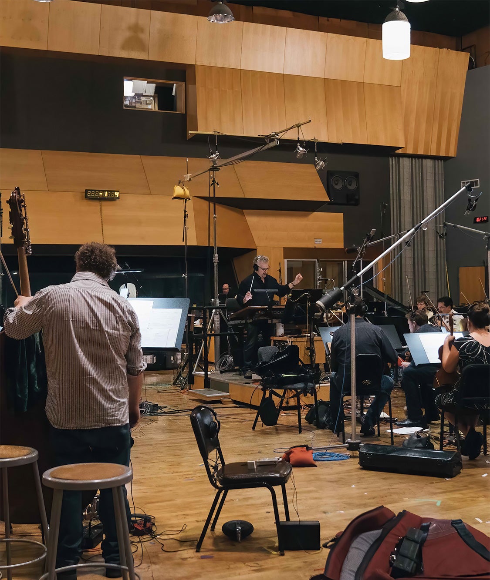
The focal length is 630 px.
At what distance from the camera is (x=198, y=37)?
1177cm

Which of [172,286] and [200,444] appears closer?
[200,444]

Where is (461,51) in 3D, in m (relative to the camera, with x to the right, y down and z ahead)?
(4.83, -5.30, 13.92)

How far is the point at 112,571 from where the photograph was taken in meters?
2.89

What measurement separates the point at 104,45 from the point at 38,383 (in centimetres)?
967

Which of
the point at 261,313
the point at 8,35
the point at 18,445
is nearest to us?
the point at 18,445

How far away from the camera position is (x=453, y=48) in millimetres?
14773

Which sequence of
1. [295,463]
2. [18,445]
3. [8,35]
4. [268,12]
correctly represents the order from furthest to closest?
1. [268,12]
2. [8,35]
3. [295,463]
4. [18,445]

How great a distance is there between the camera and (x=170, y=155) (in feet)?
39.8

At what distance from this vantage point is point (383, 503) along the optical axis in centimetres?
391

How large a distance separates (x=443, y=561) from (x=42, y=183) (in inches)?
395

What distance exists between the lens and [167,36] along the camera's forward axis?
1161cm

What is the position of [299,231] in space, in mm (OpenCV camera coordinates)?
(1116, -1205, 12820)

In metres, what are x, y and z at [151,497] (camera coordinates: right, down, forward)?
(-0.61, 1.37, 4.11)

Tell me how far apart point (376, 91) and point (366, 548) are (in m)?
11.9

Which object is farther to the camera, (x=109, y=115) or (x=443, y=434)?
(x=109, y=115)

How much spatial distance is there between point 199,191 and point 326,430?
6.81m

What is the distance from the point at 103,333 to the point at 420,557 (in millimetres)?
1624

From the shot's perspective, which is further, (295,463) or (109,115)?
(109,115)

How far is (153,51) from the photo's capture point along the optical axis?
11.6 meters

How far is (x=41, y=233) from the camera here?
424 inches

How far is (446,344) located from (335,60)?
366 inches

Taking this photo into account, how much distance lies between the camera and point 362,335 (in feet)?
18.7
